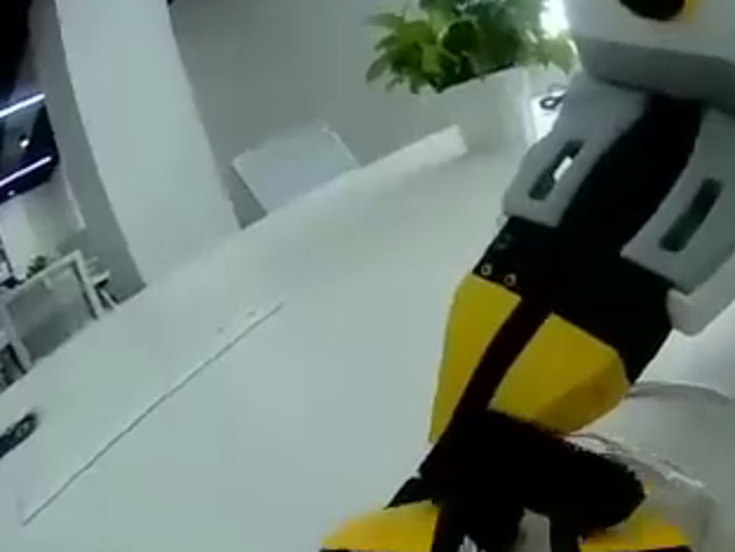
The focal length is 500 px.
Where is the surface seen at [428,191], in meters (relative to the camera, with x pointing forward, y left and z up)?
(0.656, -0.080, 0.113)

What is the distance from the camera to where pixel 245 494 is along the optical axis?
20.5 cm

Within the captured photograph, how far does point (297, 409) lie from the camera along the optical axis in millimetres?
258

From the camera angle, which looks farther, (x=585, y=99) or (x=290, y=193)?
(x=290, y=193)

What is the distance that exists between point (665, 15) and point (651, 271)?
0.225ft

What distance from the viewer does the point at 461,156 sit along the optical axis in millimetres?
834

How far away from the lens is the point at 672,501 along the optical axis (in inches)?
4.36

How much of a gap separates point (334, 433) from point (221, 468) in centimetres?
6.6

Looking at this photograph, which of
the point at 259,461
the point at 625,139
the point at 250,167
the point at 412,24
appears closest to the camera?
the point at 625,139

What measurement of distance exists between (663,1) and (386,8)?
8.187 feet

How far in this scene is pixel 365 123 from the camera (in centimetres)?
261.7

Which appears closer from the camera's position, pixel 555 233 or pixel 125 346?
pixel 555 233

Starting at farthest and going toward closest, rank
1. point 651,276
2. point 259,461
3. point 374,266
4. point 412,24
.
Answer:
point 412,24 → point 374,266 → point 259,461 → point 651,276

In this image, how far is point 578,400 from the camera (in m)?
0.106

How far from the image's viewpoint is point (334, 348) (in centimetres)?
31.0

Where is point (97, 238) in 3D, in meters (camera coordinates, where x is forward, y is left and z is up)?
(2.593, 1.612, 0.208)

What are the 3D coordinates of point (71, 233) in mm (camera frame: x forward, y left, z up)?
(2966, 2078, 273)

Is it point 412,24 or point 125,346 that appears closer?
point 125,346

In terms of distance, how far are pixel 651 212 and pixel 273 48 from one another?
3.019 meters

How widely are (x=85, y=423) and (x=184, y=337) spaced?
0.465 feet

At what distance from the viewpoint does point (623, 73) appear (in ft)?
0.436

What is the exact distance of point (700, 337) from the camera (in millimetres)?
170

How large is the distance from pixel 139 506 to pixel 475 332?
21.3cm
